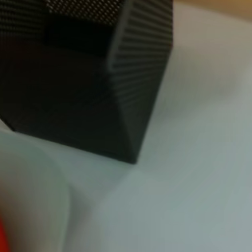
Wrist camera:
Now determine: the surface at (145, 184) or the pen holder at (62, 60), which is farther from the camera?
As for the surface at (145, 184) and the pen holder at (62, 60), the farther away is the surface at (145, 184).
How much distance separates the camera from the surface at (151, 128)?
The surface at (151, 128) lies at roughly 25.4cm from the camera.
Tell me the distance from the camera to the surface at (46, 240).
The surface at (46, 240) has a depth from the camera of 19.5cm.
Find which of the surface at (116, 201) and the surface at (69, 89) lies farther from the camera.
From the camera's viewpoint, the farther of the surface at (116, 201) and the surface at (69, 89) is the surface at (116, 201).
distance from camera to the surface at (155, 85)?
Seen from the camera, the surface at (155, 85) lies at a depth of 24.3cm.
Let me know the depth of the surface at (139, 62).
The distance from the camera to the surface at (139, 62) is 19.0cm.
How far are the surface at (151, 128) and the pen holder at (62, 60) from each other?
The surface at (151, 128) and the pen holder at (62, 60) are 11.0cm apart.
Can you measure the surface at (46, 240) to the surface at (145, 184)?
A string stretched from the surface at (46, 240) to the surface at (145, 184) would measure 6.7cm.
